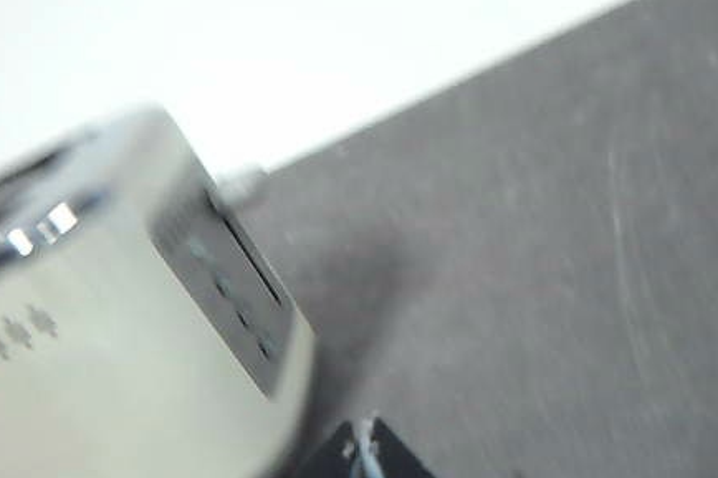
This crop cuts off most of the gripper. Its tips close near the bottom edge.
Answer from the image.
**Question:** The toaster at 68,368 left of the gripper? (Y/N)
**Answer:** Y

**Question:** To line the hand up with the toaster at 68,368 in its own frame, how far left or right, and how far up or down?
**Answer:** Left: 0.132 m and down: 0.079 m

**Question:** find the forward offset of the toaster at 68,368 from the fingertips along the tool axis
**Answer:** About 0.197 m

